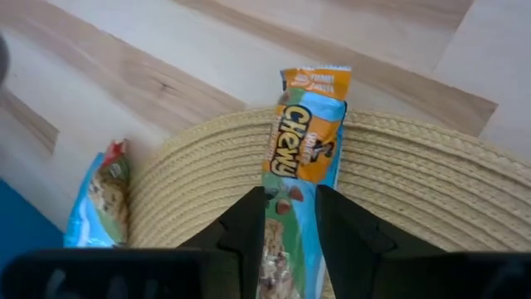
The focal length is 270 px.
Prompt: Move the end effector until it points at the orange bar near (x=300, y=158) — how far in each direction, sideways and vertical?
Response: right by 0.002 m / up by 0.019 m

